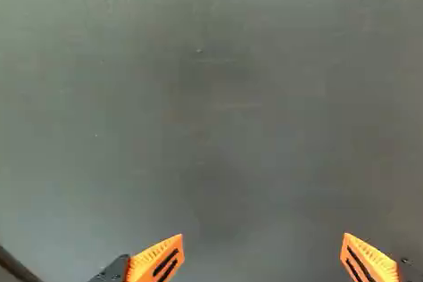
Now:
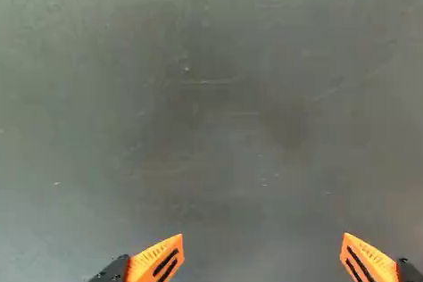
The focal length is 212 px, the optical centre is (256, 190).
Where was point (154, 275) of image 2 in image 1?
on the gripper
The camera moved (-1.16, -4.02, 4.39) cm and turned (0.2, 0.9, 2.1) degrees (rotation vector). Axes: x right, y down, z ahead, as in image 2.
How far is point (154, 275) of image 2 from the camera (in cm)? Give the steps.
Match in image 1: it moves with the camera, so can't triangulate
Depth by eye ≈ 14.5 cm
